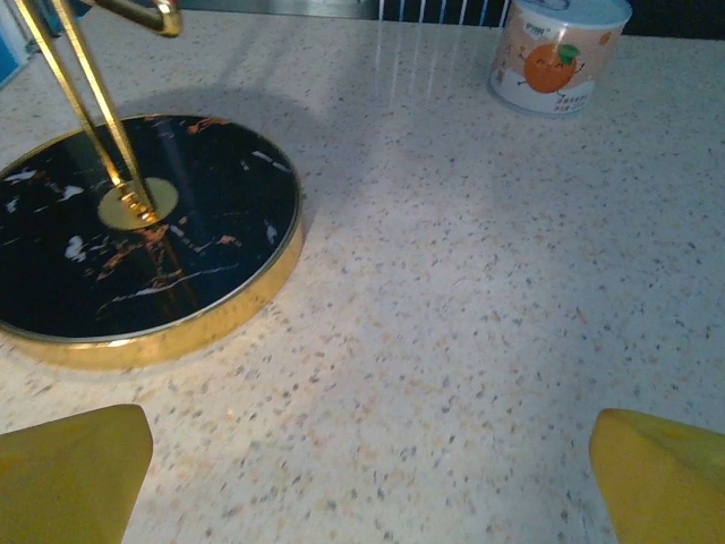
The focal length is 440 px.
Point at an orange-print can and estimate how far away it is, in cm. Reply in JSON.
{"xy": [557, 42], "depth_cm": 27.2}
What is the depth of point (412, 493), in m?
0.153
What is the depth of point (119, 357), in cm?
17.1
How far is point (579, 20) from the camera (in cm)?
26.9
